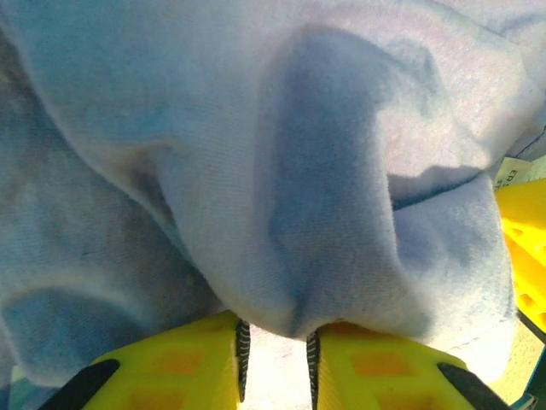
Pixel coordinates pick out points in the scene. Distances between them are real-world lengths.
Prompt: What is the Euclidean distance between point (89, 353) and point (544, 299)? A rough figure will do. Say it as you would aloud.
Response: seventeen centimetres

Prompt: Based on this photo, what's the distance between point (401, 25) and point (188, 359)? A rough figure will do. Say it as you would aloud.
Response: ten centimetres

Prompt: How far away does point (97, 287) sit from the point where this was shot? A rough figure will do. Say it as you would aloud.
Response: seven centimetres

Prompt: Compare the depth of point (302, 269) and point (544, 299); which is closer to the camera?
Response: point (302, 269)

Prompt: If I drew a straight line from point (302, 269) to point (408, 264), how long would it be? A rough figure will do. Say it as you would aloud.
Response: three centimetres

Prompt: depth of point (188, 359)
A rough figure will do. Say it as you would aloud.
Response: seven centimetres

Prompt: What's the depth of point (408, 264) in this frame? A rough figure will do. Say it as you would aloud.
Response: nine centimetres

